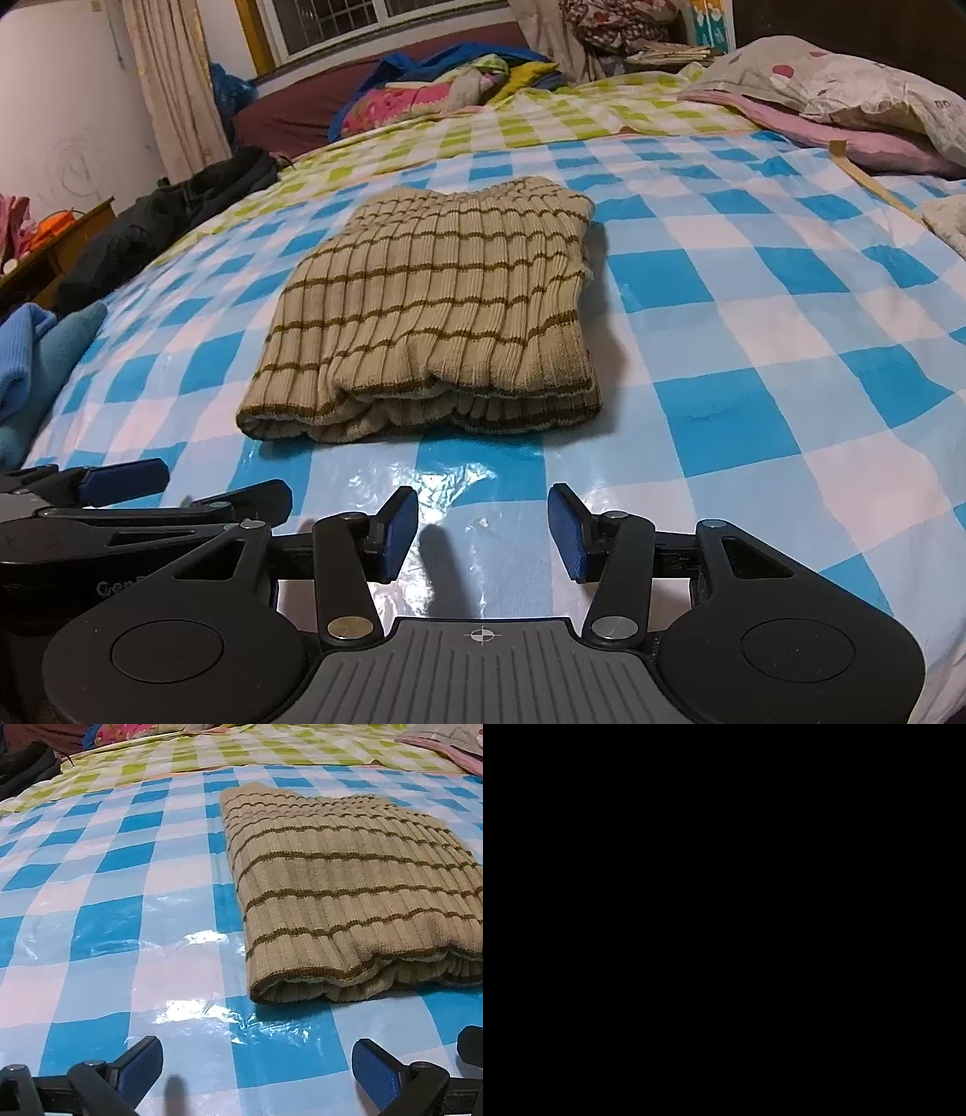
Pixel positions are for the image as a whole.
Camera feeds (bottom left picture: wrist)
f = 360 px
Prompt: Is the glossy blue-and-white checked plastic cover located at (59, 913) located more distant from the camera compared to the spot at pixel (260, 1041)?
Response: Yes.

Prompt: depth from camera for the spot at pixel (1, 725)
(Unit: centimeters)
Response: 170.4 centimeters.

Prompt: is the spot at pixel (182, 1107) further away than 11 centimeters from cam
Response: Yes.

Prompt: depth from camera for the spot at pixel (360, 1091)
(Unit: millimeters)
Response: 148 millimeters.

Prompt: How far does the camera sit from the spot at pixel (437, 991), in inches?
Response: 7.5 inches.

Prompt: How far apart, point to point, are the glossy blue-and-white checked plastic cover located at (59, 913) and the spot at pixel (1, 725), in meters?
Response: 2.392 meters.

